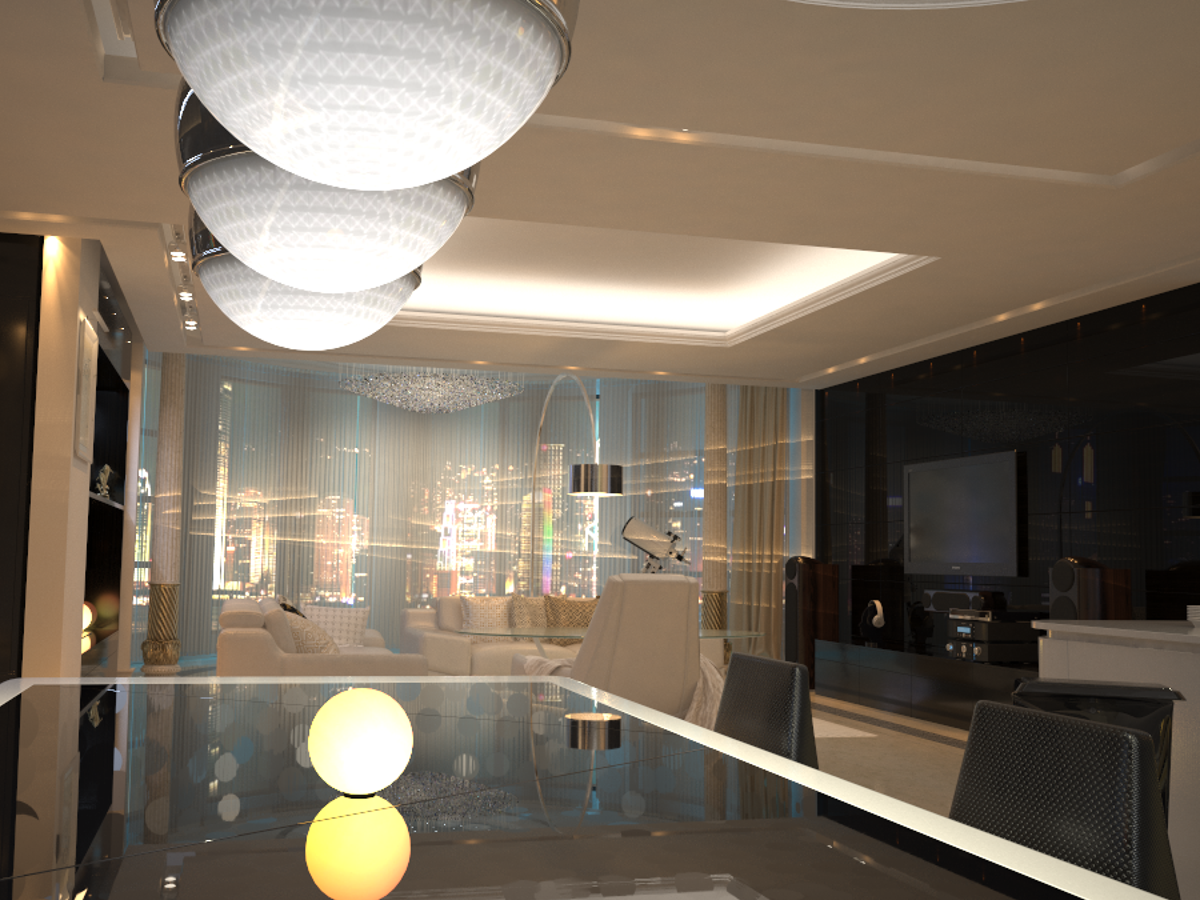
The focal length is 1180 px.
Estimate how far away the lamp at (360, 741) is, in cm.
143.2
